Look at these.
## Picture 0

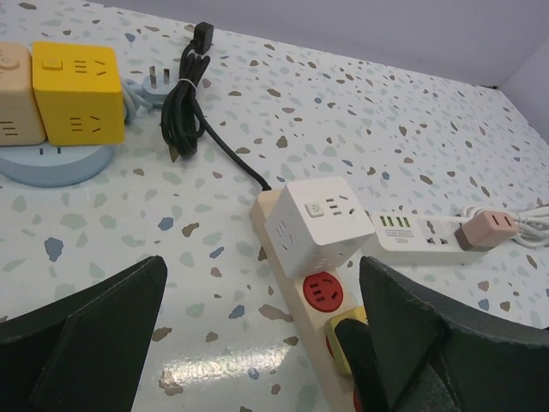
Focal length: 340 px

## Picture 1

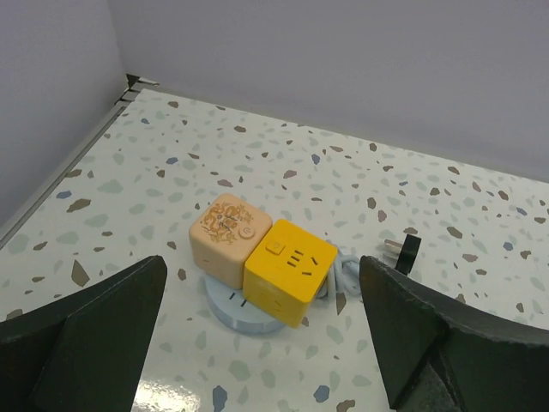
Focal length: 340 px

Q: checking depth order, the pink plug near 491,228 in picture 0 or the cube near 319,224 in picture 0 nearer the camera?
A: the cube
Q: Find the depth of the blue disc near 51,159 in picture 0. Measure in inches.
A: 10.9 inches
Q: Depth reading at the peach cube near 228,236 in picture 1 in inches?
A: 10.9 inches
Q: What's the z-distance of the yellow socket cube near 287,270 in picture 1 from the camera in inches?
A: 10.3 inches
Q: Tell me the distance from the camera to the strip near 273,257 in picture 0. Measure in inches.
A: 12.1 inches
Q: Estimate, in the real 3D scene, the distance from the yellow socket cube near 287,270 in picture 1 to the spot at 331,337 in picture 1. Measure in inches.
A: 4.2 inches
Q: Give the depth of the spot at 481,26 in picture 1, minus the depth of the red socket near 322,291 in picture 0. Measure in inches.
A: 5.0 inches
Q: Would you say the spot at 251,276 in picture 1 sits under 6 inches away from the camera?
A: no
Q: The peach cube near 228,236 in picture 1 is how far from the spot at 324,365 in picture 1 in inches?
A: 5.9 inches
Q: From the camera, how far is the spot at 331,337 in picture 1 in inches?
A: 12.7 inches
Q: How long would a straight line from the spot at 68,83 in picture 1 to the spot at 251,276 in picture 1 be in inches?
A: 15.0 inches
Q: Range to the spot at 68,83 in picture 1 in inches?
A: 17.3 inches
